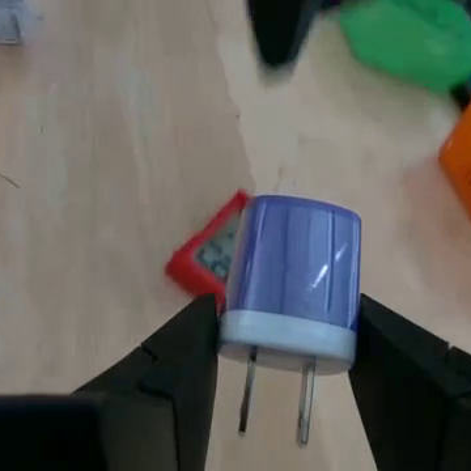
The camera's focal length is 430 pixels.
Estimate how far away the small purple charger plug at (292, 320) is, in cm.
9.0
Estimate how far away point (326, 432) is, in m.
0.192
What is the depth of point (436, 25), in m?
0.497
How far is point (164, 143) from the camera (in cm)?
24.6
